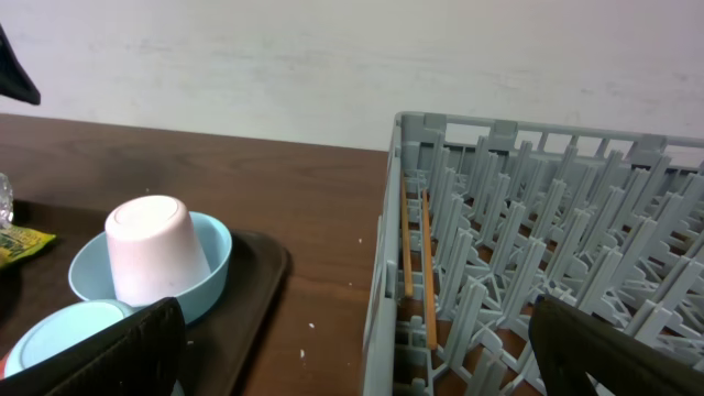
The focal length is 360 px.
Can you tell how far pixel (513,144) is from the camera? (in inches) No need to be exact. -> 19 in
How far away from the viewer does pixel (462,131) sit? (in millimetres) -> 504 mm
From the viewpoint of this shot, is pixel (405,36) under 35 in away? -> yes
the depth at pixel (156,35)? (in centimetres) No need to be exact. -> 58 cm
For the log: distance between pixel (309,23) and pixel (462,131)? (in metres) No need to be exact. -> 0.28 m
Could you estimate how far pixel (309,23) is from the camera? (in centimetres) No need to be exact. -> 54 cm
